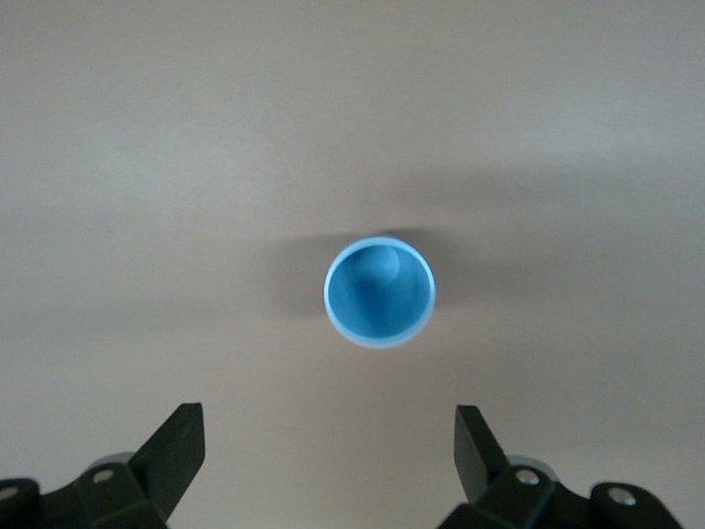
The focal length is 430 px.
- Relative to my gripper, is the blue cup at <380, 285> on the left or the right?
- Right, I think.
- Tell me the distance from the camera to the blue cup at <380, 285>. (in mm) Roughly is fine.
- The depth is 404 mm.
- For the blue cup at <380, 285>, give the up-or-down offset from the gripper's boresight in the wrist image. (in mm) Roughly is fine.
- Just 25 mm up.
